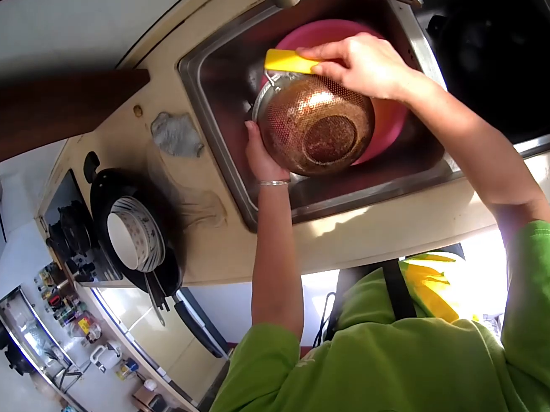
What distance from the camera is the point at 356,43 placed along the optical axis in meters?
0.221

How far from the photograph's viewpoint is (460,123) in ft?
0.636

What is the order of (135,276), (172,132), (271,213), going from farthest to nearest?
(135,276) → (172,132) → (271,213)

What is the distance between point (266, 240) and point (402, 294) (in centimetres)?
23.3

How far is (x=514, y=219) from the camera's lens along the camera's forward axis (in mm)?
172

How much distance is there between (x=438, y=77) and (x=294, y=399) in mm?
436

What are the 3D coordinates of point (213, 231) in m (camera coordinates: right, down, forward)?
(-0.125, 0.051, 0.509)

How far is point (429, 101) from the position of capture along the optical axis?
20.6 centimetres

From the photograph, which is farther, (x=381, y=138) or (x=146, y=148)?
(x=146, y=148)

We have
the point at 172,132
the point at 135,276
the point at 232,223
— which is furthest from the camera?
the point at 135,276

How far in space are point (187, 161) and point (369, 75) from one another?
362mm

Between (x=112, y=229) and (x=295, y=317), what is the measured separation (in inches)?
16.04

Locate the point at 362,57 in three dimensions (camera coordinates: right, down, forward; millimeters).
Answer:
(88, -152, 222)

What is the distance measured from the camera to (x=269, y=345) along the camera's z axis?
0.846 feet

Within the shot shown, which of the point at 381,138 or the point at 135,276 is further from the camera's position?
the point at 135,276

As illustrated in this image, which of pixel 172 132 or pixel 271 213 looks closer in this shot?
pixel 271 213

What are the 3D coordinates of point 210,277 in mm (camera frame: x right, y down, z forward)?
(-152, 168, 575)

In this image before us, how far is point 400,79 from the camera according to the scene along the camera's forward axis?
216 mm

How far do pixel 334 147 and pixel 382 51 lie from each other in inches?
6.12

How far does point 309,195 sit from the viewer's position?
1.992ft

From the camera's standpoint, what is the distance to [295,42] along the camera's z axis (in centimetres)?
41.6

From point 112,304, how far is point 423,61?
10.720 feet

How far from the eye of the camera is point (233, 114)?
1.764 ft
